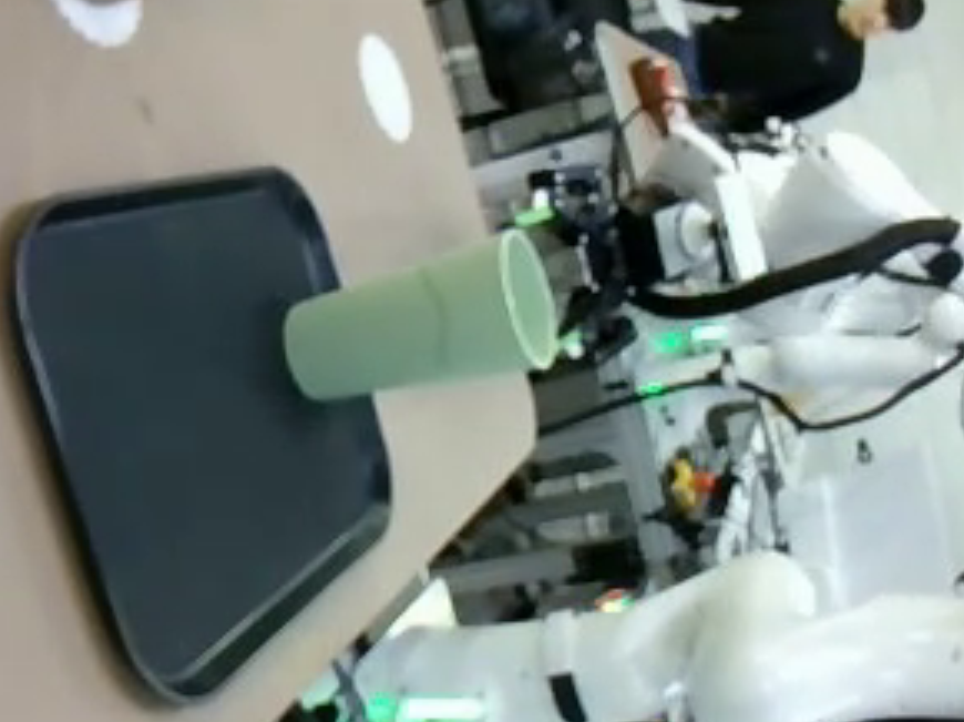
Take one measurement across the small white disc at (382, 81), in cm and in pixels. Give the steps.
Real size ≈ 10.1 cm
Edge pixels: (369, 34), (400, 143)
Apparent size = √((400 − 369)² + (143 − 34)²) = 113 px
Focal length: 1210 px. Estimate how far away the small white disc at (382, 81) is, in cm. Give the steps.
Depth = focal length × real size / apparent size = 1210 × 10.1 / 113 = 108.2 cm
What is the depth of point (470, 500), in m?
1.023
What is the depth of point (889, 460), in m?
2.598
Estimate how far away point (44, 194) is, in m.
0.585
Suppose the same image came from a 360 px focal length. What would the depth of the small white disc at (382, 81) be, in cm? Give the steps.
Depth = focal length × real size / apparent size = 360 × 10.1 / 113 = 32.2 cm
